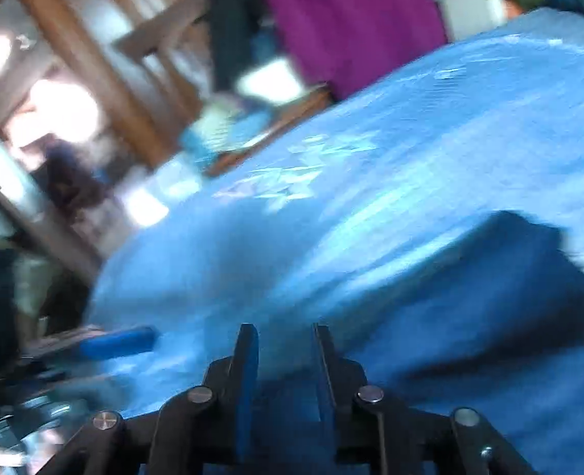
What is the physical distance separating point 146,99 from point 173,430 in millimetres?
1312

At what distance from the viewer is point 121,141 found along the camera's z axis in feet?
3.928

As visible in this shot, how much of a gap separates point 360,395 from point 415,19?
101.6cm

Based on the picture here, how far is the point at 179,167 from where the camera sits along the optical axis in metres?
1.027

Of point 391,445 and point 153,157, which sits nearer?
point 391,445

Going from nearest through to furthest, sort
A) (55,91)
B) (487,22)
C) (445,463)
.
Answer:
(445,463) → (487,22) → (55,91)

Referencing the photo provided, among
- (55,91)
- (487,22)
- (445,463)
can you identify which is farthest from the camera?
(55,91)

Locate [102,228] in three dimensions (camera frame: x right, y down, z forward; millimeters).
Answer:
(-989, -57, 1418)

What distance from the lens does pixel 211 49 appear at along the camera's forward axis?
0.890 m

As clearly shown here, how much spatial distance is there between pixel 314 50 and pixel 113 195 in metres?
1.167

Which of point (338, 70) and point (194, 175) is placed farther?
point (194, 175)

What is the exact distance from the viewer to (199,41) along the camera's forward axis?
0.974 metres

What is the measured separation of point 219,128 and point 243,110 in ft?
0.258

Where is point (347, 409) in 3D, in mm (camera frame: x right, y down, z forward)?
(15, 45, 72)

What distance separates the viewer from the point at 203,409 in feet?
0.224

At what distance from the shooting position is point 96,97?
1025 mm

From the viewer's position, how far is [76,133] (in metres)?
1.140

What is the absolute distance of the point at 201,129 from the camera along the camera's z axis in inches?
33.25

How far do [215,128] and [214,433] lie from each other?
0.831 metres

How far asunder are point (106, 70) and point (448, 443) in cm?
141.9

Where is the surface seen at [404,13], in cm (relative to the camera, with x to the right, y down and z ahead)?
(33.4, -66.0, 69.9)

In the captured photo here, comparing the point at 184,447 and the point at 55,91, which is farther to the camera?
the point at 55,91

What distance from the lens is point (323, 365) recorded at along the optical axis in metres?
0.092
